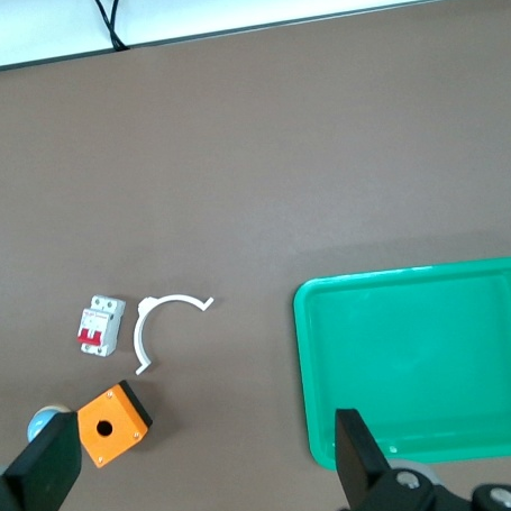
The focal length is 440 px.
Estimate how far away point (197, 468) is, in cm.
62.5
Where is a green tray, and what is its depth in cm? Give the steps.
Location: (431, 348)
Opposite edges: (415, 268), (436, 461)
Apparent size = √((436 - 415)² + (461 - 268)²) = 194 px
Actual size ≈ 26.6 cm
Distance from the camera = focal length × actual size / apparent size = 440 × 26.6 / 194 = 60.3 cm
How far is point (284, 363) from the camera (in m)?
0.624
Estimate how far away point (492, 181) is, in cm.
61.9
